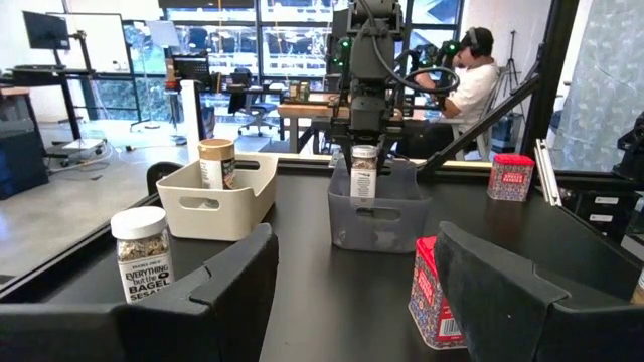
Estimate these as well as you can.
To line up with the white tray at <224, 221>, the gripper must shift left.
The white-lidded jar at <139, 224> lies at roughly 32.7 cm from the camera.
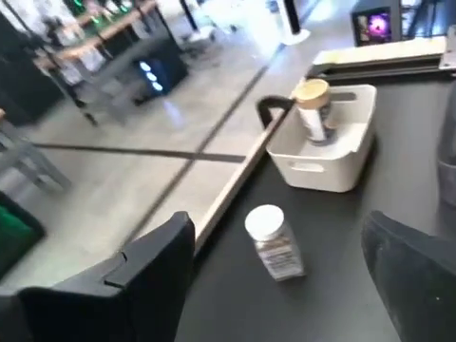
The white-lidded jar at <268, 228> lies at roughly 40.3 cm from the camera.
